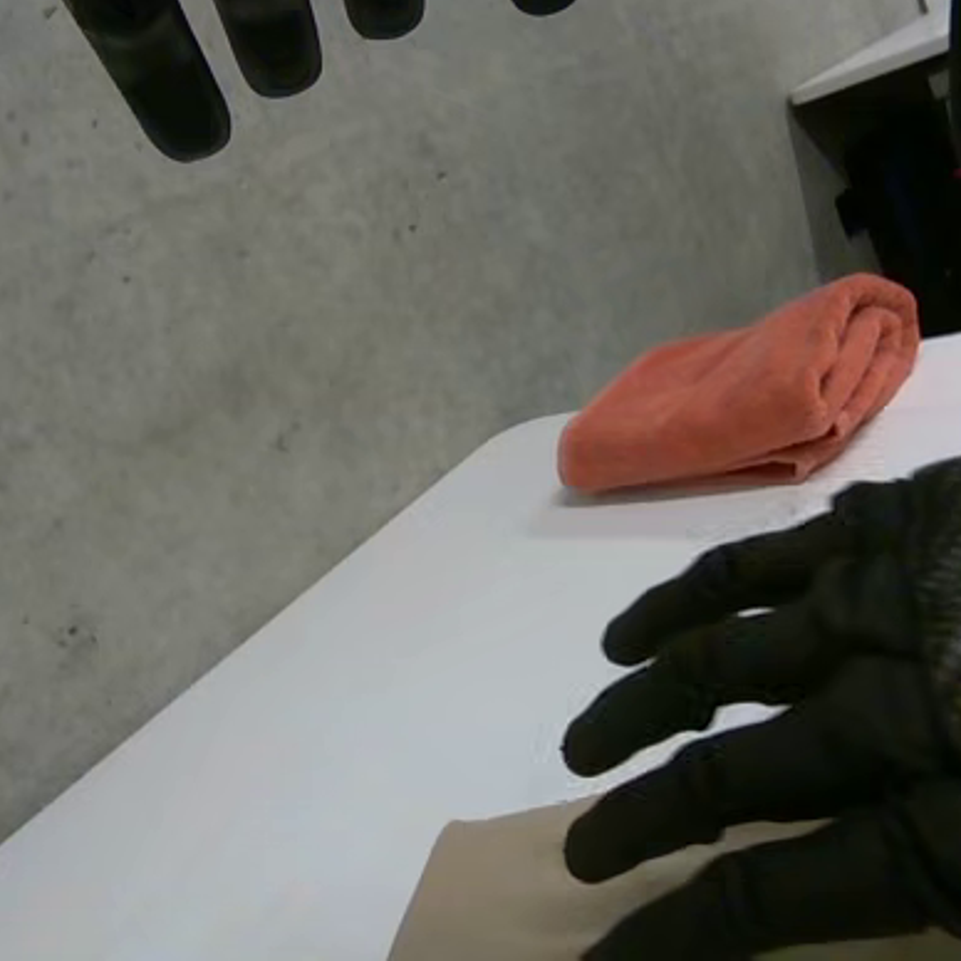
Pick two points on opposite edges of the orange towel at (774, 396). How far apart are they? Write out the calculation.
True span ≈ 25.4 cm
Endpoints: (560, 476), (918, 343)
Span in pixels = √((918 − 560)² + (476 − 343)²) = 382 px
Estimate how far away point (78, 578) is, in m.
0.609
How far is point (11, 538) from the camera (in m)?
0.582
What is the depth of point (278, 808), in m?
0.460
